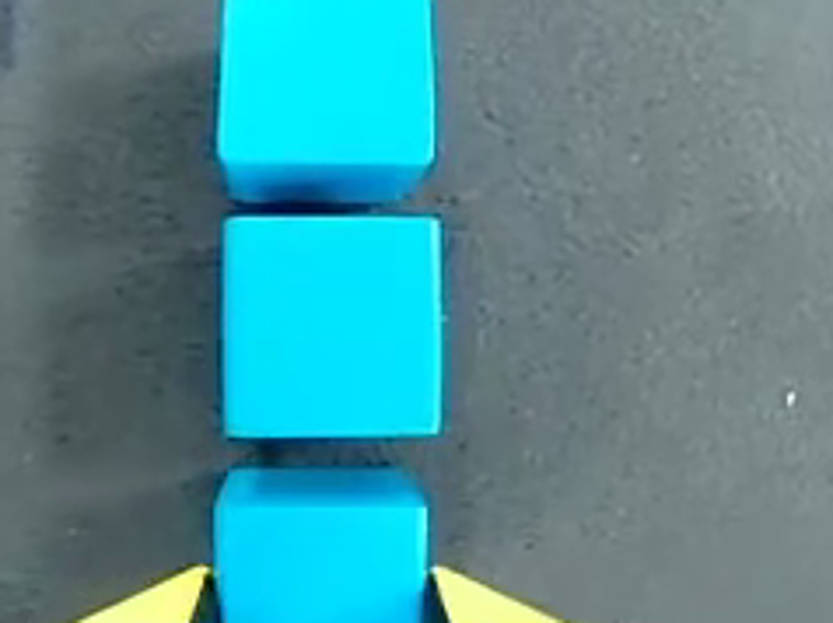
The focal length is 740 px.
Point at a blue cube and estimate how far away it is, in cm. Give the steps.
Position in the image: (327, 54)
Opposite edges: (222, 89), (432, 89)
Span in the image = 432 − 222 = 210 px
Real span ≈ 2.9 cm
Depth = focal length × real span ÷ span in the image = 740 × 2.9 ÷ 210 = 10.2 cm
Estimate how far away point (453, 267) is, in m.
0.129
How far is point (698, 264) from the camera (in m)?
0.132
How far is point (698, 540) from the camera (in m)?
0.130
